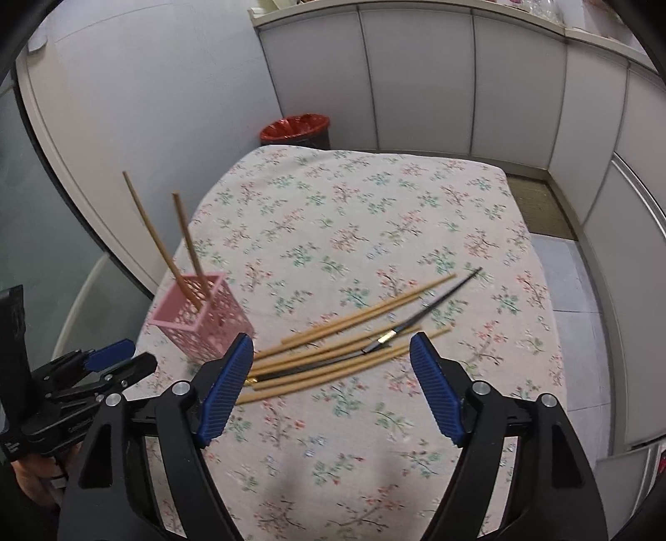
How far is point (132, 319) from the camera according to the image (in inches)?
13.68

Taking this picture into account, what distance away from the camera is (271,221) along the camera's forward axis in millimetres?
439

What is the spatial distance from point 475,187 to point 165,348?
59.5cm

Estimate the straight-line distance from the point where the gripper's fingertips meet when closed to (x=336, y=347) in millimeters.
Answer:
162

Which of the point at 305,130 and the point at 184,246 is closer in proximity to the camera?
the point at 184,246

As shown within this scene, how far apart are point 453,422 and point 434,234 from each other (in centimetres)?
33.1

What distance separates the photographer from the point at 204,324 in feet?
0.730

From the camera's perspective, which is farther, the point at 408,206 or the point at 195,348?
the point at 408,206

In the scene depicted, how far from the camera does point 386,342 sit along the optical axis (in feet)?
0.910

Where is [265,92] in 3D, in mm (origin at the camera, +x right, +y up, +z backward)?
(-266, 708, -807)

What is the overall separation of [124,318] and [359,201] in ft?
1.522

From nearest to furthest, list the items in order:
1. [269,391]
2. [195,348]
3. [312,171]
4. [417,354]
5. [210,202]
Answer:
[417,354] < [195,348] < [269,391] < [210,202] < [312,171]

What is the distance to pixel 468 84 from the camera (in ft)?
2.141

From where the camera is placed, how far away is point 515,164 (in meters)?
0.841

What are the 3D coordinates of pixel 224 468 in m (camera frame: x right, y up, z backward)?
(-0.121, -0.219, -0.205)

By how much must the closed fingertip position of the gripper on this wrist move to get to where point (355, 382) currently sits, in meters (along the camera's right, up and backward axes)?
(0.023, -0.081, -0.126)

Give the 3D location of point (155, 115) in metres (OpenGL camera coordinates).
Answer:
(-0.421, 0.371, -0.412)

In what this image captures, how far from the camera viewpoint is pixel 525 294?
0.269 m

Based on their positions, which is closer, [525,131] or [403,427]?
[403,427]

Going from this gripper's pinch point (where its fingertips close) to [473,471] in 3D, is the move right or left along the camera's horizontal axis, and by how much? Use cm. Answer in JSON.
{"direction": "right", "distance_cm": 3.3}

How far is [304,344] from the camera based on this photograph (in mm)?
295

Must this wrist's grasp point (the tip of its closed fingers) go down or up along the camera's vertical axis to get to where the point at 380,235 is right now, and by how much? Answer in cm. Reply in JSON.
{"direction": "up", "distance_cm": 9.1}

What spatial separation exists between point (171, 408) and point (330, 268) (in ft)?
0.995

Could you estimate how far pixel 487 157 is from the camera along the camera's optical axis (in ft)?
2.840

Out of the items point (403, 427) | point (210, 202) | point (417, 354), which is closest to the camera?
point (417, 354)

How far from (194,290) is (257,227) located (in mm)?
195

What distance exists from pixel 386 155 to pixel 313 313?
0.381 meters
